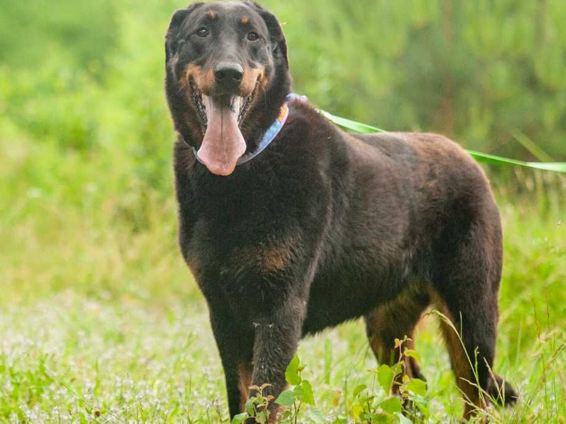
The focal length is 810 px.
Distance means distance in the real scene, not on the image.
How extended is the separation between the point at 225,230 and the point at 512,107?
487 cm

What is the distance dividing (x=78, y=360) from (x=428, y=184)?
194 centimetres

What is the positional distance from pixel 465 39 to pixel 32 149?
6545 millimetres

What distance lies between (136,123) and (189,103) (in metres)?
5.49

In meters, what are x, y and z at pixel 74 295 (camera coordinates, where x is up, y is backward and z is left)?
(-0.62, -5.89, 1.54)

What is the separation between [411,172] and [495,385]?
3.15ft

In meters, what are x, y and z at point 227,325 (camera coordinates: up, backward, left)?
(-0.45, -3.19, 0.22)

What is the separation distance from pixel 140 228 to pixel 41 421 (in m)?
4.48

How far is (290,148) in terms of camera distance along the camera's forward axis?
10.6 feet

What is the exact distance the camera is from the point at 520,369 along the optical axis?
4.08m

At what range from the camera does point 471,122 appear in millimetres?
7307

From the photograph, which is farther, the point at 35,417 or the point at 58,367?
the point at 58,367

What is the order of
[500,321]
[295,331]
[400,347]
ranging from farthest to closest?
[500,321] > [400,347] > [295,331]

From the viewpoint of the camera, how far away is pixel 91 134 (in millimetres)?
11865

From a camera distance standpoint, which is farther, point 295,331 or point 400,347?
point 400,347

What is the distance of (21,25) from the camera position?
31285mm

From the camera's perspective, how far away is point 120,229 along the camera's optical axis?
751cm

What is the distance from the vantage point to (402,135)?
384 centimetres

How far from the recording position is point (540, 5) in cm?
731

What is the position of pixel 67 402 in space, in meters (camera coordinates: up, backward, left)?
(-0.77, -3.24, 0.87)

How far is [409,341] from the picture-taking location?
12.3 feet

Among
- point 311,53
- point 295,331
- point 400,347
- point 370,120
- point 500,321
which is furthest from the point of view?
point 311,53
